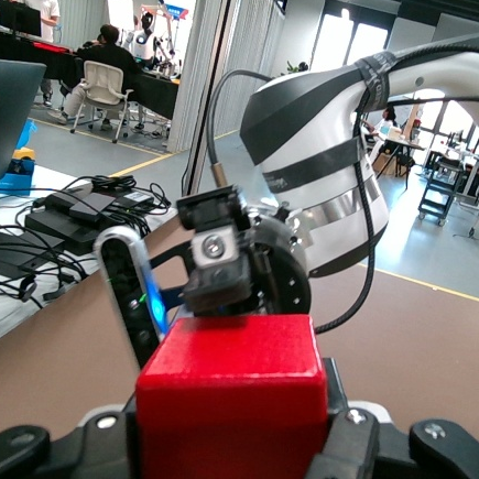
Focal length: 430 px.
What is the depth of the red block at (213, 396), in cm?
11.4
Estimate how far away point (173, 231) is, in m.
1.263
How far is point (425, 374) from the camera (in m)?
0.891
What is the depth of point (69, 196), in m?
1.171
